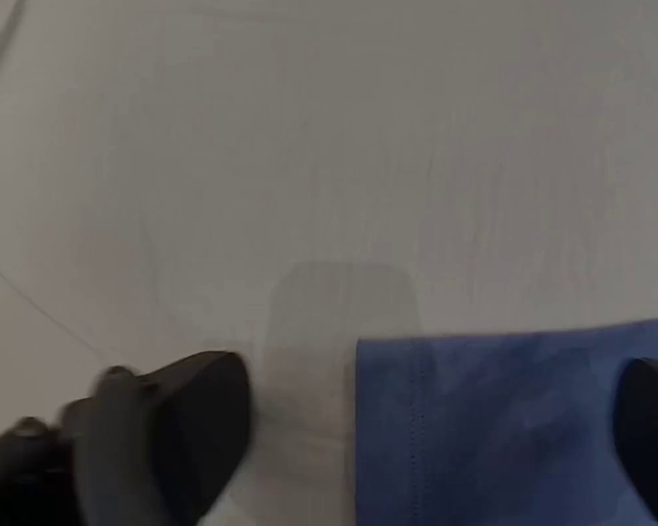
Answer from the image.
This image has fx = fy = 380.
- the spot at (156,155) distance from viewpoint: 15.4 centimetres
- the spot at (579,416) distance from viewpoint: 10.0 centimetres
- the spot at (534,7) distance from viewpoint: 19.9 centimetres
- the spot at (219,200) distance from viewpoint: 14.3 centimetres
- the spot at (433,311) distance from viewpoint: 12.1 centimetres
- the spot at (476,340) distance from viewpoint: 11.7 centimetres
